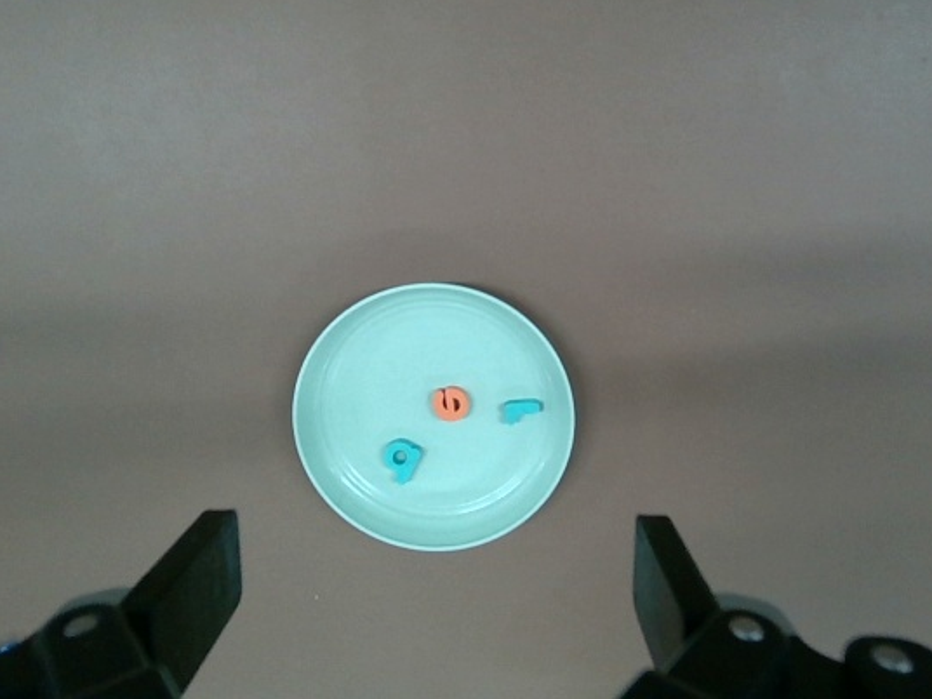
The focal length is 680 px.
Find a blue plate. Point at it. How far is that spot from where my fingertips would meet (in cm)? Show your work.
Where the fingertips would meet: pixel (443, 529), depth ≈ 16.4 cm
Blue plate: pixel (426, 468), depth ≈ 50.0 cm
Ahead = object depth - fingertip depth = 50.0 - 16.4 = 33.6 cm
Right of the fingertips ≈ -3.4 cm
Down from the fingertips ≈ 7.7 cm
Distance = sqrt(ahead^2 + right^2 + down^2) = sqrt(33.6^2 + (-3.4)^2 + 7.7^2) = 34.6 cm
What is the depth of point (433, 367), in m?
0.485
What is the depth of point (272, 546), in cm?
52.4
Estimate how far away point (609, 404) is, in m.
0.490
